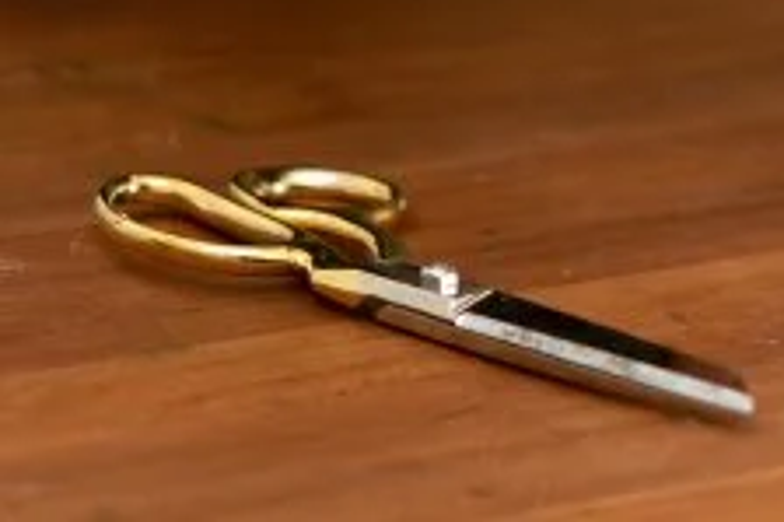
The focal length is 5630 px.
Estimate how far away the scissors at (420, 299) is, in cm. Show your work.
Opposite edges: (94, 194), (750, 391)
Actual size across the view: about 16.7 cm
Size in pixels = sqrt((750 - 94)^2 + (391 - 194)^2) = 685 px
Distance from the camera = focal length * actual size / size in pixels = 5630 * 16.7 / 685 = 137.3 cm
